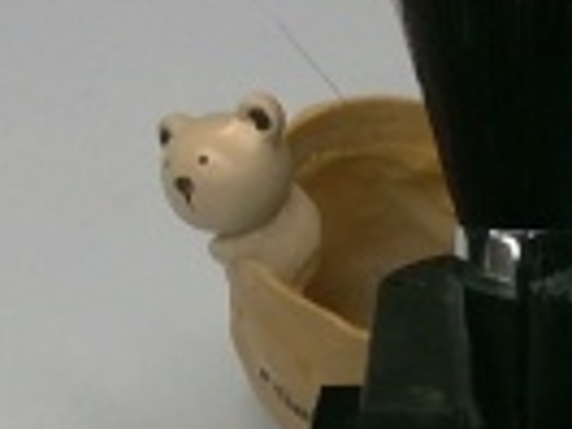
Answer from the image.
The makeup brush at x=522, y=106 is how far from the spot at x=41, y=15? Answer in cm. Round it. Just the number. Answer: 37
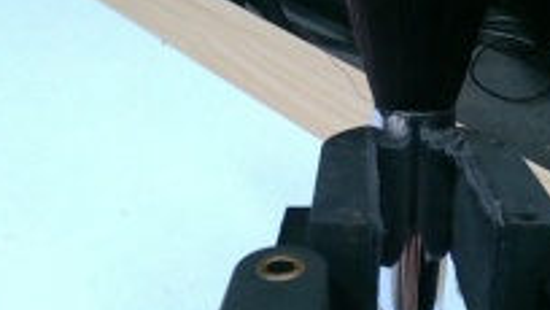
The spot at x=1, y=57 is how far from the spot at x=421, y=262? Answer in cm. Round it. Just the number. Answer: 38
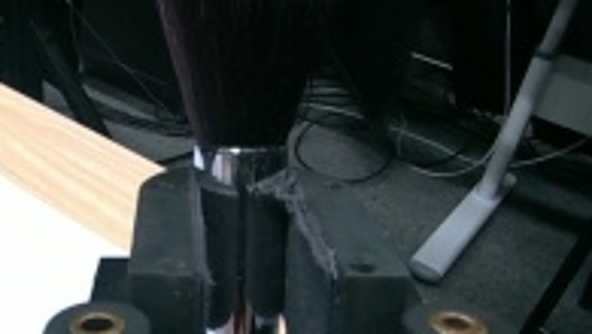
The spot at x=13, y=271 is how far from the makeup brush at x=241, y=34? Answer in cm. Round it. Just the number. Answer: 28
